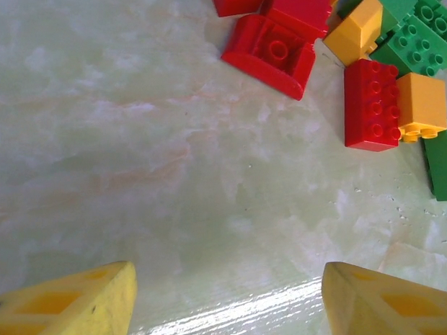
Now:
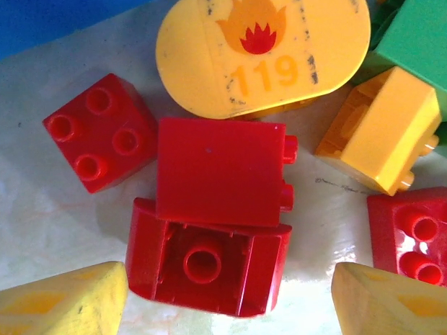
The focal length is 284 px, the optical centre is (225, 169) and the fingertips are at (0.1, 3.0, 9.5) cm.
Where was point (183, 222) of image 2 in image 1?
[275, 22]
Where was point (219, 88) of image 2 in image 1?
out of view
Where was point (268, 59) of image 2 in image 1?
out of view
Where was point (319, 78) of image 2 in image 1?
out of view
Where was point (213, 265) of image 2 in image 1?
[283, 52]
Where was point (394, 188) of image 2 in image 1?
[364, 49]
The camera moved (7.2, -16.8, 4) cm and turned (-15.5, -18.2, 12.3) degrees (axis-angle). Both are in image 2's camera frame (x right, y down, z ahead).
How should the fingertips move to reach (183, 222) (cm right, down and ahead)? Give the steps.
Match in image 1: (275, 22)
Lens distortion: small
Without the rotation = (275, 22) rotated by (15.5, 18.2, -12.3) degrees = (345, -143)
Parallax in y = -143 - 222 = -365 px
Pixels from centre = -143 - 169 = -312 px
Depth = (focal length * move down - pixels from centre * move ahead) / parallax = (284 * (-16.8) - (-312) * 4) / (-365) = (-4771.2 - (-1248)) / (-365) = -3523.2 / (-365) = 9.7 cm
Right of the camera = (x - centre x) * depth / focal length = (183 - 225) * 9.7 / 284 = -1.4 cm
Down from the camera = (y - centre y) * depth / focal length = (222 - 169) * 9.7 / 284 = 1.8 cm
Offset = (right, down, depth) - fingertips = (-1.4, 1.8, 9.7) - (0.1, 3.0, 9.5) = (-1.5, -1.2, 0.2) cm
Would the fingertips close on that exact spot? maybe
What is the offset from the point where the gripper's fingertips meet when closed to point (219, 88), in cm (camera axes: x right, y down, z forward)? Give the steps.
Match in image 1: out of view, so can't triangulate
Depth by eye ~ 8.4 cm
Right of the camera = (x - centre x) * depth / focal length = (219 - 225) * 8.4 / 284 = -0.2 cm
Down from the camera = (y - centre y) * depth / focal length = (88 - 169) * 8.4 / 284 = -2.4 cm
Offset = (right, down, depth) - fingertips = (-0.2, -2.4, 8.4) - (0.1, 3.0, 9.5) = (-0.3, -5.4, -1.1) cm
Would the fingertips close on that exact spot? no
